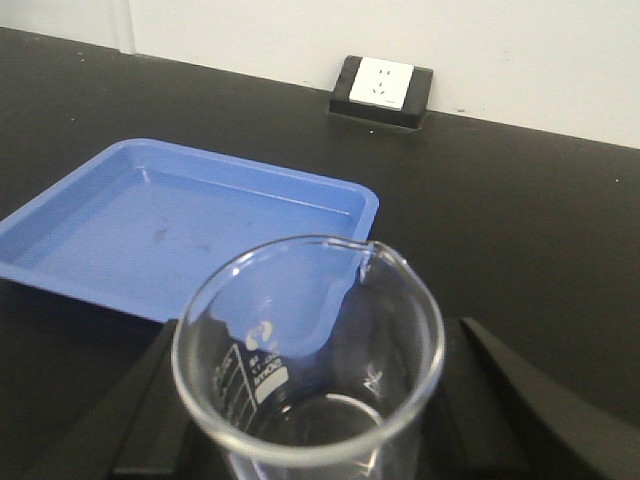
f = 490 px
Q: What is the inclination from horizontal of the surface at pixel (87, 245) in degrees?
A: About 1 deg.
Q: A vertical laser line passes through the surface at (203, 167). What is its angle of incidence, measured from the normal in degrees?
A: About 70 deg.
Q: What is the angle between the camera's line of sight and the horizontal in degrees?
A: About 38 deg.
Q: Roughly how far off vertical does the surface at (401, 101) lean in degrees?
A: About 58 deg.
